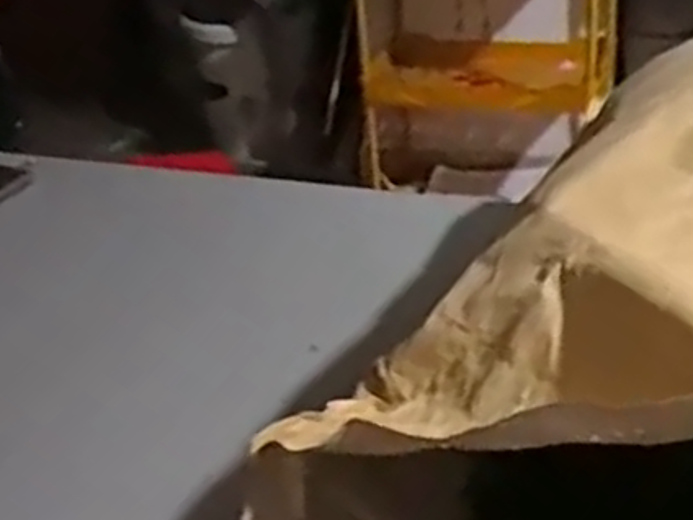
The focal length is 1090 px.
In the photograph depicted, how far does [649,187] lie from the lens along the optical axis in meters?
0.56

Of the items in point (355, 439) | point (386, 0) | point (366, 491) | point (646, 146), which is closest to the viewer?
point (355, 439)

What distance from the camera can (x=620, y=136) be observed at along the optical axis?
2.064 feet

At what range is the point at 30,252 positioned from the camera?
128.2 centimetres

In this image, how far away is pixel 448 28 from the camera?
2099mm

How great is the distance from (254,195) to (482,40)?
105.2 centimetres

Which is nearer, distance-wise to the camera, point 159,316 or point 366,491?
point 366,491

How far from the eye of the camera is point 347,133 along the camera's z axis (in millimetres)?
2337

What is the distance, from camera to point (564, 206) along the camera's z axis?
54.4 centimetres

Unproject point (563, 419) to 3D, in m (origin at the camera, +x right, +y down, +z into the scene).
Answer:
(0.075, 0.056, 0.380)

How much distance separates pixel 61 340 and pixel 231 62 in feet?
4.51

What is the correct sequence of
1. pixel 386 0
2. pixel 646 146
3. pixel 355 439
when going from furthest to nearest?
1. pixel 386 0
2. pixel 646 146
3. pixel 355 439

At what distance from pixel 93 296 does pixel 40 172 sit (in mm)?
189

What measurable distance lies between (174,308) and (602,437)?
979 millimetres

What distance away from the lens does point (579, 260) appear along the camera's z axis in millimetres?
493

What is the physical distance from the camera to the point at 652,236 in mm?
518

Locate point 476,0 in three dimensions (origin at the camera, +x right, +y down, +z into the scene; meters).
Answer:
(0.242, -0.483, 2.072)

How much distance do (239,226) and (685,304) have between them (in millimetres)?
861

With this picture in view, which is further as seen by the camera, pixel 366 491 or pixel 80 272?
pixel 80 272

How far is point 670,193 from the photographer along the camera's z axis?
1.814ft

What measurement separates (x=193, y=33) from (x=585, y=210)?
202.3 cm

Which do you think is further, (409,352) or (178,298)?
(178,298)

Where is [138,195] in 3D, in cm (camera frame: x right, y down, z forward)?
(-23.8, -7.3, 125.1)
